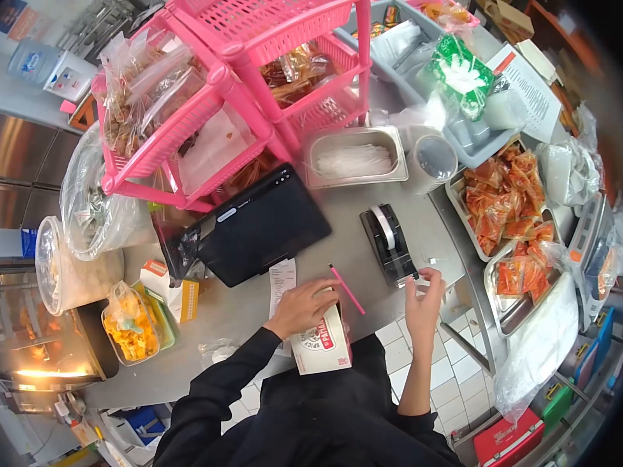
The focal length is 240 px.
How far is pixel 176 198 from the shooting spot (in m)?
0.317

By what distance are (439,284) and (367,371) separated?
26.7 cm

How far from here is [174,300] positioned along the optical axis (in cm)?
52.4

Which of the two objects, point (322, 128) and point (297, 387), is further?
point (322, 128)

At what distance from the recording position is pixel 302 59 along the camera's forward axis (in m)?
0.341

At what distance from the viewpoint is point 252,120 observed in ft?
0.884

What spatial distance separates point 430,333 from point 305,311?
8.57 inches

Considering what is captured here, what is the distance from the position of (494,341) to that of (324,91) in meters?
0.663

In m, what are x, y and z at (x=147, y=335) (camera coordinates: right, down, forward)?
(-0.458, 0.291, 0.519)

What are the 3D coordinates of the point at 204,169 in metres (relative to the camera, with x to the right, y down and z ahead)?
(-0.187, -0.115, 0.385)

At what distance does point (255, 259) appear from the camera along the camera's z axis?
0.485m

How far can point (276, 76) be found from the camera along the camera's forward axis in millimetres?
354

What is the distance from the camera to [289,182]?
398 mm

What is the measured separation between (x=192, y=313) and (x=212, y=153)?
13.83 inches

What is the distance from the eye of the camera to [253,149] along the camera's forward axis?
0.328m

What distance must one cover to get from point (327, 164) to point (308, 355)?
14.69 inches

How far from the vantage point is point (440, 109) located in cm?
36.9

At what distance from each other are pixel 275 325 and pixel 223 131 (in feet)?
1.195

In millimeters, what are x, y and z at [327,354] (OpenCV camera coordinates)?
(37, 236, 428)
